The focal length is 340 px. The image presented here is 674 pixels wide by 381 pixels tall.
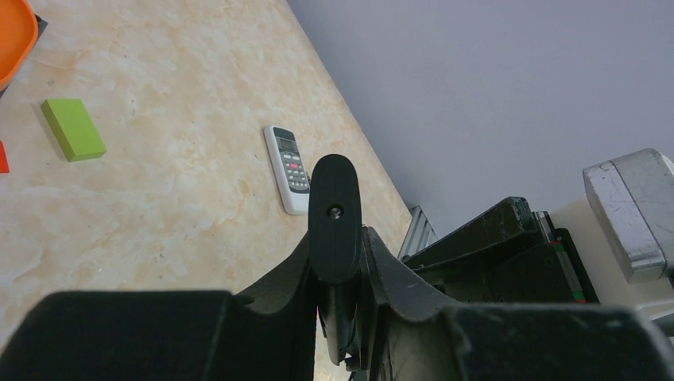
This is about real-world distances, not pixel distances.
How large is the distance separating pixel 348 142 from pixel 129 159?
1.482 feet

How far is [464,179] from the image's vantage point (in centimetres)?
82.4

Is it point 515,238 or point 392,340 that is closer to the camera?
point 392,340

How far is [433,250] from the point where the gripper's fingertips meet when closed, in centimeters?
7.9

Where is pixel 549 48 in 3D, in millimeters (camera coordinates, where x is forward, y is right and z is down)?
(663, 404, -277)

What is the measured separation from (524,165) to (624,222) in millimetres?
717

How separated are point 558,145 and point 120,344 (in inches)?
33.37

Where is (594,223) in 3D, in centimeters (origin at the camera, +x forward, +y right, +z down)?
(15.5, 11.5, 1.5)

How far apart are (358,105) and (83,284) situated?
27.24 inches

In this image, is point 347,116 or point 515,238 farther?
point 347,116

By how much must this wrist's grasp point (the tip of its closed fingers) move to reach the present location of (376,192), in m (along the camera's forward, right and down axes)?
(0.579, 0.071, -0.015)

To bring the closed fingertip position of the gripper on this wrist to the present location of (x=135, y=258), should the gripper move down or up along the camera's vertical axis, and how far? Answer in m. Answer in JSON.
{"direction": "down", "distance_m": 0.038}

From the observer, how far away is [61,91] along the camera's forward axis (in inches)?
11.51

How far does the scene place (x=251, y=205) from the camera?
0.421 metres

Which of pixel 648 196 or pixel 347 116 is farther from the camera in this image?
pixel 347 116

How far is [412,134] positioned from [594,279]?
2.271 ft

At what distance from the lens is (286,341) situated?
0.212 feet

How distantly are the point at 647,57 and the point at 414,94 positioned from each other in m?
0.424

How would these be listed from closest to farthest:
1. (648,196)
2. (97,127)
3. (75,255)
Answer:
(648,196) < (75,255) < (97,127)

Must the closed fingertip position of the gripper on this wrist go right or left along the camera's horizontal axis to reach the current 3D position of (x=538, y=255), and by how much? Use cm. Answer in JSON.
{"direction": "right", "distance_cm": 9.9}

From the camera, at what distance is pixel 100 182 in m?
0.290

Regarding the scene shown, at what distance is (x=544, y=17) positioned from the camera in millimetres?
647

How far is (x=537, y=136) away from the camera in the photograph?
2.399 feet

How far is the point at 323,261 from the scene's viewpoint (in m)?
0.090

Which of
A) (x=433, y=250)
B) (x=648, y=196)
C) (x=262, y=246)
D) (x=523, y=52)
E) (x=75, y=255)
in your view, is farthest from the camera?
(x=523, y=52)

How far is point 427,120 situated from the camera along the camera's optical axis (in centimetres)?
80.0

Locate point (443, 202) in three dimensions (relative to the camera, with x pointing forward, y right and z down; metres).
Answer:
(0.865, 0.253, 0.031)
